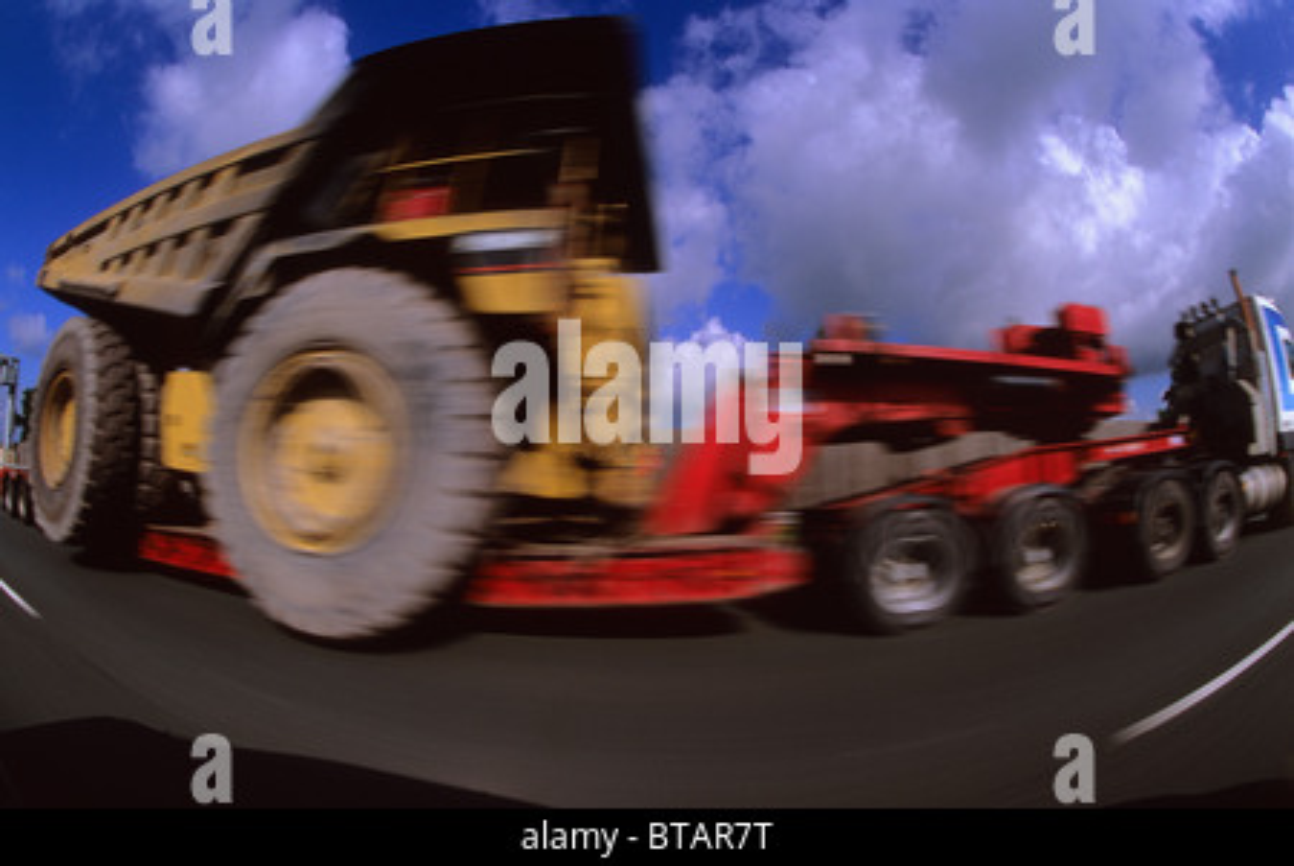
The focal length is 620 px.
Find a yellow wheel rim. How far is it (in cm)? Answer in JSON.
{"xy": [323, 450], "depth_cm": 469.3}
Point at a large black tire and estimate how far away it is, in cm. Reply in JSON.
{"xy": [352, 453], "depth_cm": 465.2}
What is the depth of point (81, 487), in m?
5.305
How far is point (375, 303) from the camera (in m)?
4.539
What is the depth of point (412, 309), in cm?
452.8
